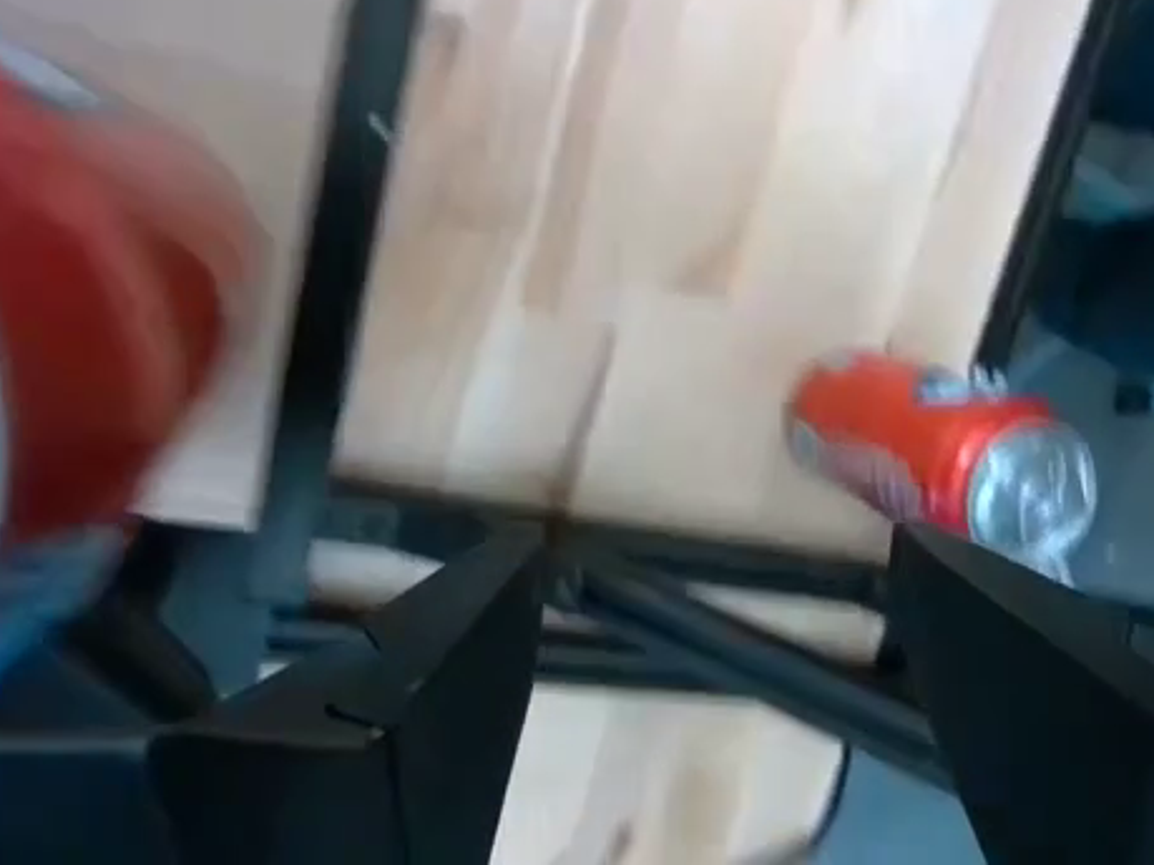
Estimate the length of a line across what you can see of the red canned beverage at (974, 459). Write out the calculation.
True size ≈ 13.3 cm
Edge pixels: (791, 402), (1096, 497)
Size in pixels = √((1096 - 791)² + (497 - 402)²) = 319 px
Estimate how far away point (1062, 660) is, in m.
0.069
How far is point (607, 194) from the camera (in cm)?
33.4
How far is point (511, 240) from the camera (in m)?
0.327
